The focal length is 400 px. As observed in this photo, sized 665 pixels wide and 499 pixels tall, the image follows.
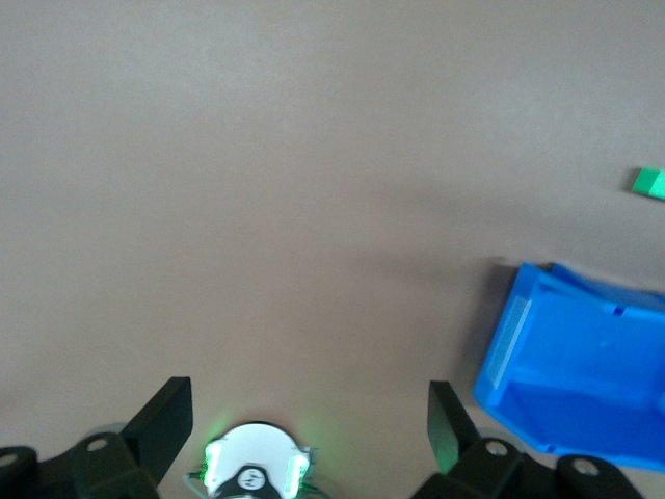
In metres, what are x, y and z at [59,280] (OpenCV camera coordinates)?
(-0.428, 0.041, 0.620)

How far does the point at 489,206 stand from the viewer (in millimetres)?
586

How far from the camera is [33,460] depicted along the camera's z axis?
101 millimetres

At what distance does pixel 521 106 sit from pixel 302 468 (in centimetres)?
68.2

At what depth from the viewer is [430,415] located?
14.8 cm

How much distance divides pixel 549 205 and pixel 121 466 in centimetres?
62.4

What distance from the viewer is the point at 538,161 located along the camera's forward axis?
22.38 inches

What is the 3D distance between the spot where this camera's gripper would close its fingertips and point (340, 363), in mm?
513

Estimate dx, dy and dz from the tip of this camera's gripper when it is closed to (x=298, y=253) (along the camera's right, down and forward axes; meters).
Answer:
(-0.045, -0.064, 0.442)

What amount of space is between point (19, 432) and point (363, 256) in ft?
2.242

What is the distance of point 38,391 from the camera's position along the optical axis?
2.232 feet

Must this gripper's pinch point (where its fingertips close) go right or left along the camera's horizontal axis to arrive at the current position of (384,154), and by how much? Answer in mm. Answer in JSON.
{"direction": "right", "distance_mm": 79}

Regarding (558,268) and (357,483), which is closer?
(558,268)

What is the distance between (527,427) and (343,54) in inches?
23.32

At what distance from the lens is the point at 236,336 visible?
64.9 cm

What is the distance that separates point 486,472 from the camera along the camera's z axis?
9.6 centimetres

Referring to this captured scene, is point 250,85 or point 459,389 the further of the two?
point 459,389

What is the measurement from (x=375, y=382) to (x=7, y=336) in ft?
1.988

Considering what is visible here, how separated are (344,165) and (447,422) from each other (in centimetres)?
47.9

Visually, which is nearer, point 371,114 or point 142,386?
point 371,114

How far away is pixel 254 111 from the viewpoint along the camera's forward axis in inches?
21.50

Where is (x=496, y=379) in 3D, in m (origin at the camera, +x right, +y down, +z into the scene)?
(0.250, 0.196, 0.623)

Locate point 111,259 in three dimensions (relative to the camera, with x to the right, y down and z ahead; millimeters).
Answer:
(-342, 8, 611)

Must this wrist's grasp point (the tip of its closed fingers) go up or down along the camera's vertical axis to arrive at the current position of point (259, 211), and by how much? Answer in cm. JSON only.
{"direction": "up", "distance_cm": 12.4}

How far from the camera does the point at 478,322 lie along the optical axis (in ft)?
2.103
